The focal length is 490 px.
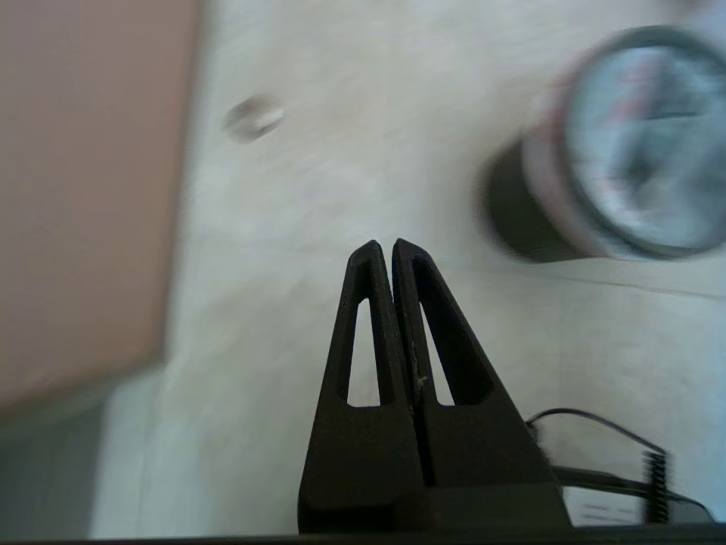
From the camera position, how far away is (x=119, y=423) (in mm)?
649

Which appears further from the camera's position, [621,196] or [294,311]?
[294,311]

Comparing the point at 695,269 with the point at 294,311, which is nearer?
the point at 294,311

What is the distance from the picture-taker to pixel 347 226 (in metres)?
0.741

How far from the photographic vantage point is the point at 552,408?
30.54 inches

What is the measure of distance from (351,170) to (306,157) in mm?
70

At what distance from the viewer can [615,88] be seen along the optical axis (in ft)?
1.812

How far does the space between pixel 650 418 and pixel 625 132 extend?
1.591 feet

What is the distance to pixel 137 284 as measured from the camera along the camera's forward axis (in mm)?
599

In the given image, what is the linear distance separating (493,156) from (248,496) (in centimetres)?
63.3

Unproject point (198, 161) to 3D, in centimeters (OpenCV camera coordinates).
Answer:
(-23.9, -16.0, 70.3)

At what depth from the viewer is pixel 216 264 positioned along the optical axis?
0.697m

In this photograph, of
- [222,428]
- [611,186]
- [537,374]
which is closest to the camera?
[611,186]

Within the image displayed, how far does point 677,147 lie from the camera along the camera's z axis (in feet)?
1.997

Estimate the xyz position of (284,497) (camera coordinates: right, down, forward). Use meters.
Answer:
(-0.112, 0.317, 0.682)

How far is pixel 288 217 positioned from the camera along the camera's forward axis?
0.725 metres

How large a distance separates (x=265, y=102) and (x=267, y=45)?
3.74 inches

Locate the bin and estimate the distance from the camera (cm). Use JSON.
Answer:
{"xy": [513, 219], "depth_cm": 69.2}
